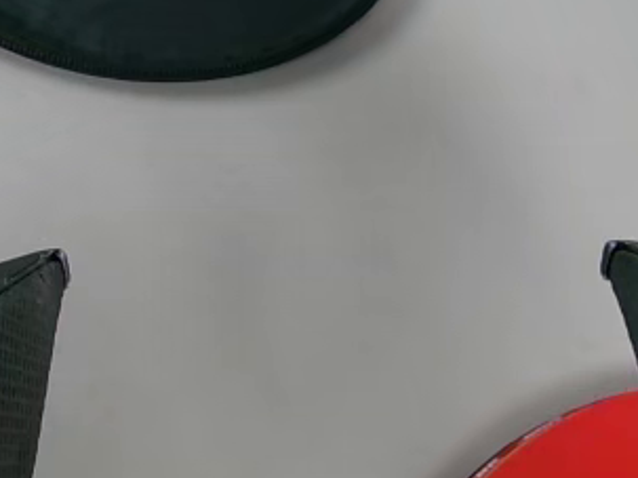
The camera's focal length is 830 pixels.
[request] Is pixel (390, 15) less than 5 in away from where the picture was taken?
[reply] No
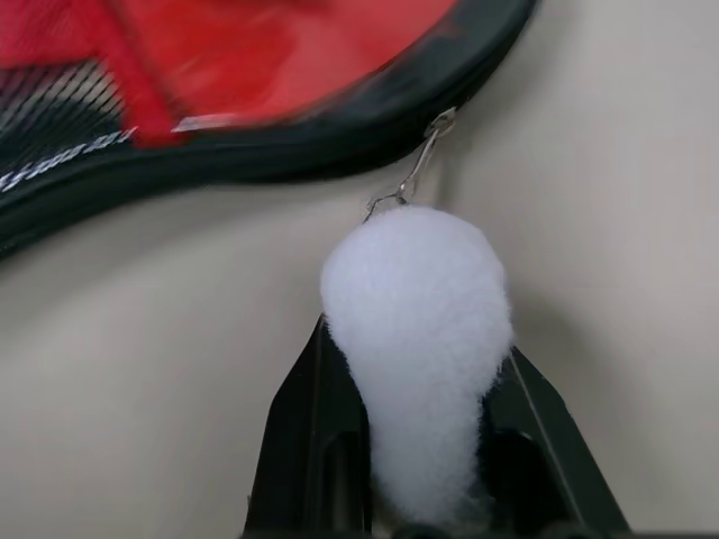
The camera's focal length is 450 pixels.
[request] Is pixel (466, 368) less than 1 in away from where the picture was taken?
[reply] No
